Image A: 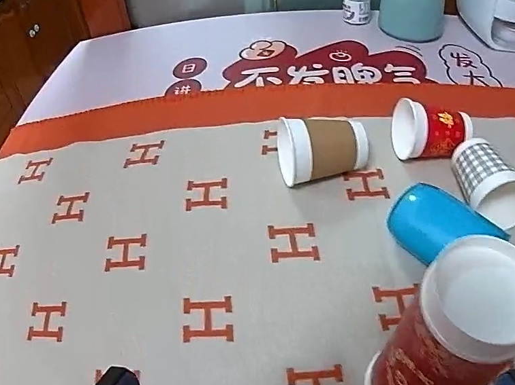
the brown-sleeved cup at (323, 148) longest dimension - 109mm
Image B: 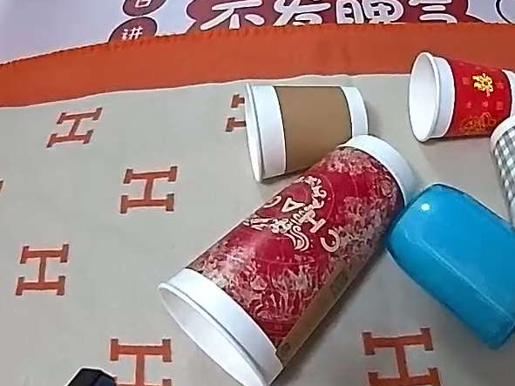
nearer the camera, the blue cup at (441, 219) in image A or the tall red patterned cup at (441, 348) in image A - The tall red patterned cup
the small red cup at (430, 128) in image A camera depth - 458mm
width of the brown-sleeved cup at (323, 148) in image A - 70mm
